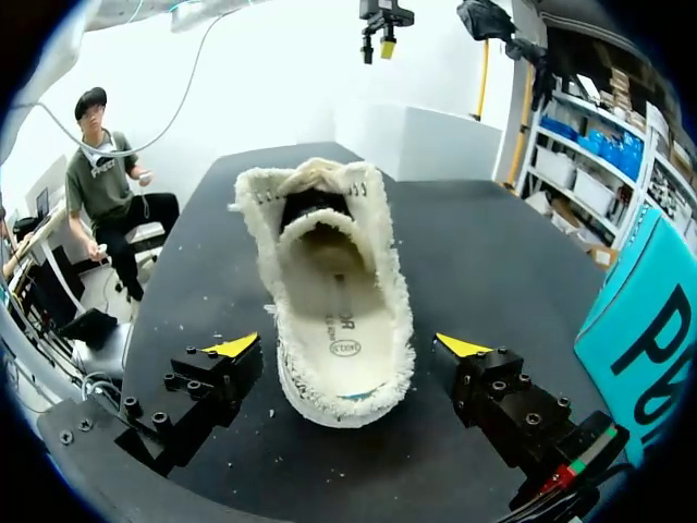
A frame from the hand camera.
How far away does the insole at pixel [343, 321] sit from the point where this was shot?
142mm.
How far away does the surface at [363, 168] sit from the point where this was shot?
134mm.
How far away does the surface at [272, 354] sit from the point where this was shot?
141mm.
How far away does the surface at [288, 158] sit from the point where this was shot?
502mm.
